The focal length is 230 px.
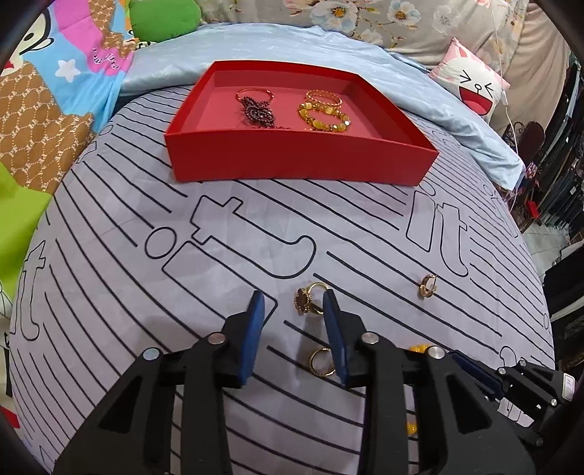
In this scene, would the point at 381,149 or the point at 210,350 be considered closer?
the point at 210,350

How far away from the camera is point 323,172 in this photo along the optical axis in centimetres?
18.3

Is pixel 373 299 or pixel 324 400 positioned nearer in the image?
pixel 324 400

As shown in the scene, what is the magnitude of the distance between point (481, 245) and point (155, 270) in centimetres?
30.8

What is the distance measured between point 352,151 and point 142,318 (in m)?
0.191

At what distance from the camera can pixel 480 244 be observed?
186 millimetres

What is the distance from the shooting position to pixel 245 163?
163 mm

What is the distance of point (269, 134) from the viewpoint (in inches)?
5.63

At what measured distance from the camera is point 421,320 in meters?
0.135

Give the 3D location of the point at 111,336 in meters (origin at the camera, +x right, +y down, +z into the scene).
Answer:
(-0.113, 0.062, 0.096)

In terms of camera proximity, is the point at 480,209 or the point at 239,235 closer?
the point at 239,235

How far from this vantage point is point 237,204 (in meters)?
0.164

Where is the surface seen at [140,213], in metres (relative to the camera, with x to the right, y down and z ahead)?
(-0.119, -0.019, 0.147)

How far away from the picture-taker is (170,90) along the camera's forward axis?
27.5 centimetres

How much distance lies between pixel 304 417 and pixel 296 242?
0.369 ft

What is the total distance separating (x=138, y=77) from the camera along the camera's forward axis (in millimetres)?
240

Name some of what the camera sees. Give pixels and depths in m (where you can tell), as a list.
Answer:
- green cushion [164, 18]
- gold hoop earring [321, 361]
- dark red stone [301, 300]: 0.128 m
- red tray [299, 160]: 0.168 m
- grey striped sheet [109, 292]: 0.110 m
- white face pillow [471, 84]

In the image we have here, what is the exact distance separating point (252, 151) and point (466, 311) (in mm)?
218
